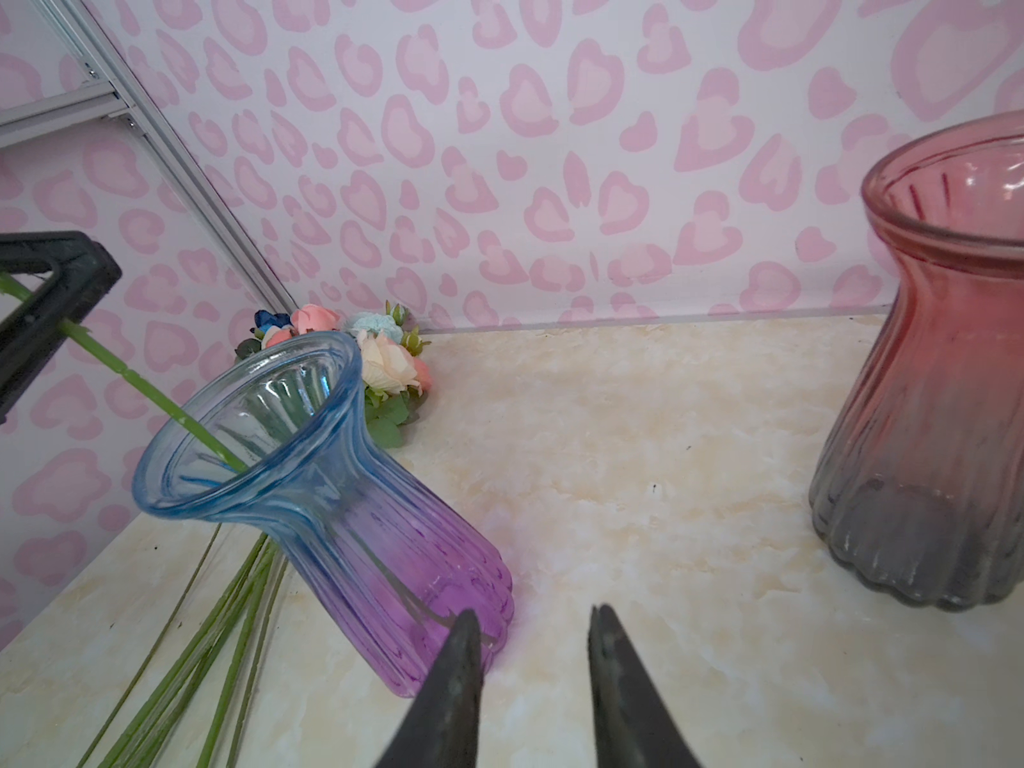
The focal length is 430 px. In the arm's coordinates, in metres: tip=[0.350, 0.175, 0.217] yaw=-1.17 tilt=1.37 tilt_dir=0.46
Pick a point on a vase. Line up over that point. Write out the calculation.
Vase: at (1007, 206)
Spot straight below the gripper: below the picture
Gap right in the picture ≈ 0.199 m
Gap up in the picture ≈ 0.133 m
Picture right, in the arm's axes = (cos(yaw), sin(yaw)) = (cos(-1.17), sin(-1.17)) = (0.390, -0.921)
Picture up, in the arm's axes = (-sin(yaw), cos(yaw)) = (0.921, 0.390)
Move = gap right × picture right + gap up × picture up = 0.199 × (0.390, -0.921) + 0.133 × (0.921, 0.390) = (0.200, -0.131) m
New position = tip + move = (0.350, 0.175) + (0.200, -0.131) = (0.550, 0.044) m
Length of the move = √(0.200² + (-0.131)²) = 0.239 m
Lined up to begin with (within 0.02 m)? 0.239 ≥ 0.02, so no
